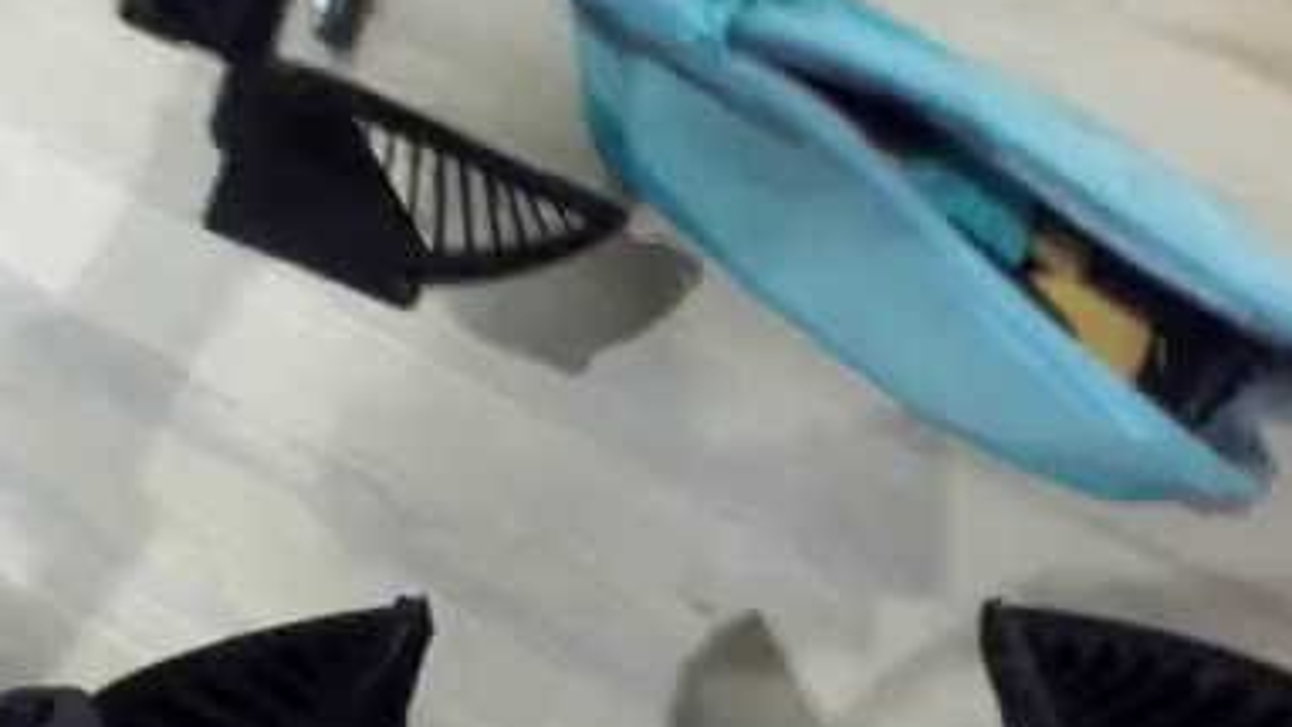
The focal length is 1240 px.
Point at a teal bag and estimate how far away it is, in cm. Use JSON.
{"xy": [860, 167], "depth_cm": 29.3}
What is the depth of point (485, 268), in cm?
32.0
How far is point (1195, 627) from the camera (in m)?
0.355
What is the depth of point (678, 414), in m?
0.392
